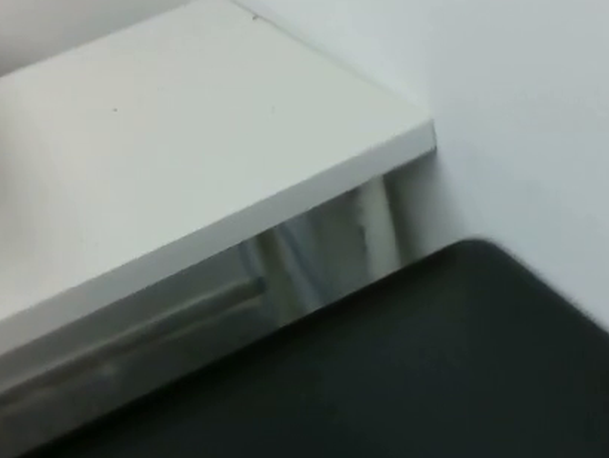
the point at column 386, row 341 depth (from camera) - 73.1 cm
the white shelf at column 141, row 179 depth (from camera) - 90.6 cm
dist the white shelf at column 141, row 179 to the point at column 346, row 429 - 37.0 cm
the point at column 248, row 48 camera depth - 111.8 cm
